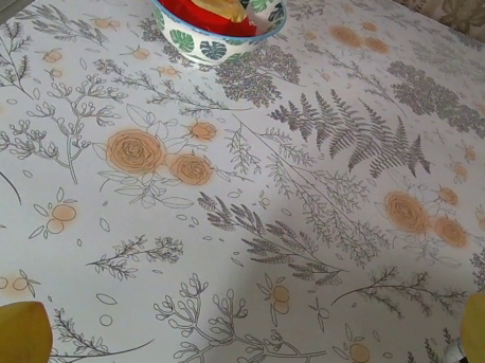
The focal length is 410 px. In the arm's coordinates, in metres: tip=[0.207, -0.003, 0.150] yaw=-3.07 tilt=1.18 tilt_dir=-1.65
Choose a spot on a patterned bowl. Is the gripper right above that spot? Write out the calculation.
Patterned bowl: at (207, 48)
Spot straight below the gripper: below the picture
Offset right in the picture ≈ -0.001 m
Offset up in the picture ≈ 0.246 m
Picture right, in the arm's axes = (cos(yaw), sin(yaw)) = (cos(-3.07), sin(-3.07)) = (-0.997, -0.072)
Picture up, in the arm's axes = (-sin(yaw), cos(yaw)) = (0.072, -0.997)
Move = offset right × picture right + offset up × picture up = -0.001 × (-0.997, -0.072) + 0.246 × (0.072, -0.997) = (0.019, -0.245) m
New position = tip + move = (0.207, -0.003) + (0.019, -0.245) = (0.226, -0.248) m
Distance to move = √(0.019² + (-0.245)²) = 0.246 m
Lined up (within 0.02 m)? 0.246 ≥ 0.02, so no
